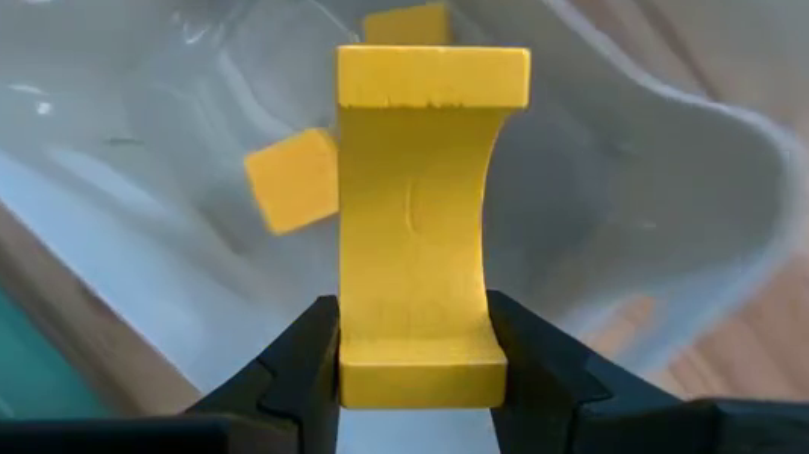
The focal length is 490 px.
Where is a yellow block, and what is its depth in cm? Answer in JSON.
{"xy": [421, 230], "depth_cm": 9.7}
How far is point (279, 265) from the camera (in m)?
0.206
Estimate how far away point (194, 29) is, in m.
0.196
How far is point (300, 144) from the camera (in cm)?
16.9
